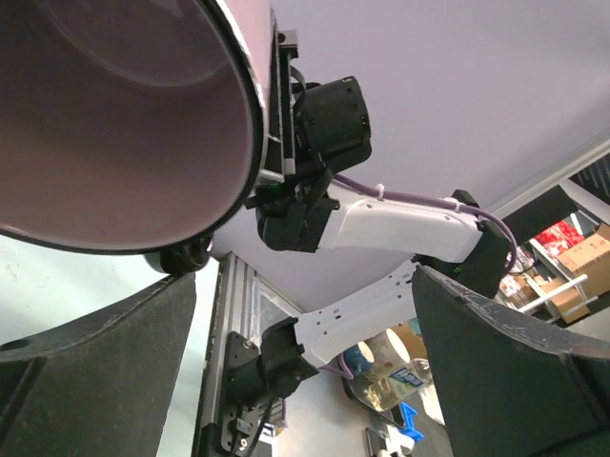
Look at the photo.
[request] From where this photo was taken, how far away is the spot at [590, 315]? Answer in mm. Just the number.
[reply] 2767
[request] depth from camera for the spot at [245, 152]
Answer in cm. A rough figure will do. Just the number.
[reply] 9
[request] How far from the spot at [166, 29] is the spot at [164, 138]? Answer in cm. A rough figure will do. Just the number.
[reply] 4
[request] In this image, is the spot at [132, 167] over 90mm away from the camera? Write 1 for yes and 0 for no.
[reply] 1
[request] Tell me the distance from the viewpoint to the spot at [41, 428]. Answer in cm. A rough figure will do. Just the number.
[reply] 7
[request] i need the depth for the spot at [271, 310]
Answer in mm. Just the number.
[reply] 800
